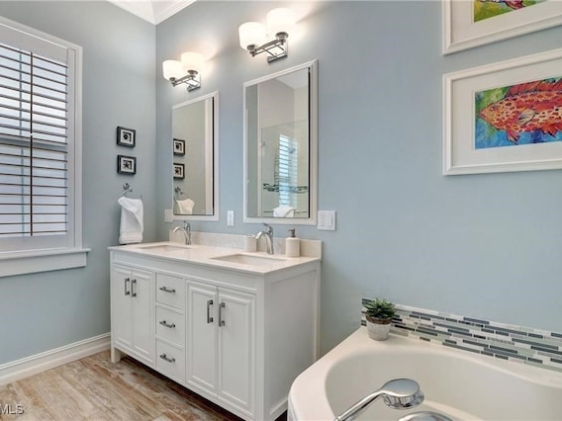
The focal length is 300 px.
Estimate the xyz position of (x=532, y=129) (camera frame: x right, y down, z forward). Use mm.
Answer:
(1081, -347, 1350)

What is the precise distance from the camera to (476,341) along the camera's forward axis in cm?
147

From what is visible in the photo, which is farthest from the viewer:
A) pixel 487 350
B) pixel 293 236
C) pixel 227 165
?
pixel 227 165

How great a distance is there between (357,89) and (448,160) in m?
0.66

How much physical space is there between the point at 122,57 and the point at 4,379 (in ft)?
8.97

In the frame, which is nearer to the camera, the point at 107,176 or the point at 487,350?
the point at 487,350

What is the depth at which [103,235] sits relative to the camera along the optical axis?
2633 millimetres

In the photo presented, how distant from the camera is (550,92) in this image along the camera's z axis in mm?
1318

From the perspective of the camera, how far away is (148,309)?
6.95 feet

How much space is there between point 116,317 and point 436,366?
225cm

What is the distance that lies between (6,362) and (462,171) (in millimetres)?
3136

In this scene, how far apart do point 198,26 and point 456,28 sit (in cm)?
208

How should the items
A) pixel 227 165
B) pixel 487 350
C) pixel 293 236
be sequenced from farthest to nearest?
pixel 227 165, pixel 293 236, pixel 487 350

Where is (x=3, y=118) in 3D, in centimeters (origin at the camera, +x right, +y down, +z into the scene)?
(-191, -64, 203)

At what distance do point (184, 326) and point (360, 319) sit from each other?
42.3 inches

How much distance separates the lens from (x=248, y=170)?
2.30 metres

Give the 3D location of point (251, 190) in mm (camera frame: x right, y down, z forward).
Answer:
(-222, -153, 2285)

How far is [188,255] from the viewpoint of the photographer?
2.03 m

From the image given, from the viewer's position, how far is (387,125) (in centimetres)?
170

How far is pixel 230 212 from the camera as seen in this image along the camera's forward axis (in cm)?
242

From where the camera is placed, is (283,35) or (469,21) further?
(283,35)

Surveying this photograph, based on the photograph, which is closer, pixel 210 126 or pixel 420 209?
pixel 420 209

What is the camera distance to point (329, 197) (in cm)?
191
